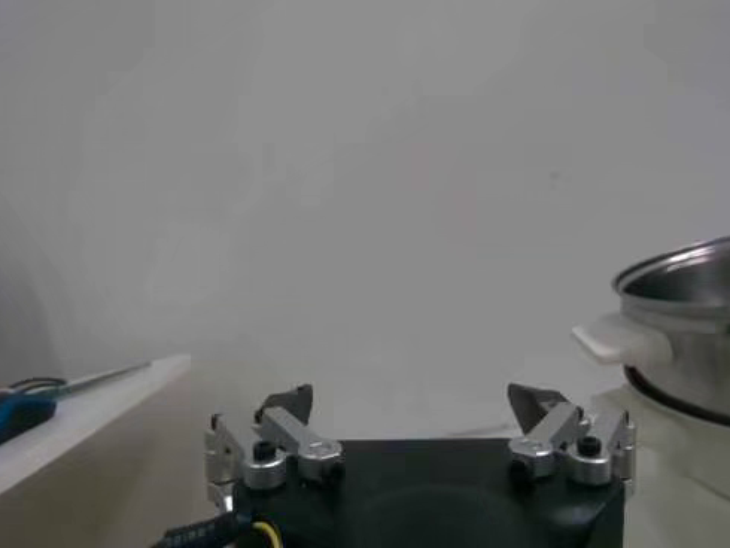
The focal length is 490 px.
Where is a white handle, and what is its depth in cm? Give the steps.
Position in the image: (617, 341)
Edges: (577, 339), (668, 339)
Apparent size = 668 − 577 = 91 px
Actual size ≈ 6.0 cm
Depth = focal length × actual size ÷ apparent size = 490 × 6.0 ÷ 91 = 32.3 cm
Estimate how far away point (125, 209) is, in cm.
69.0
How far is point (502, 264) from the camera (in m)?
0.645
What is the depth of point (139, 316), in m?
0.706
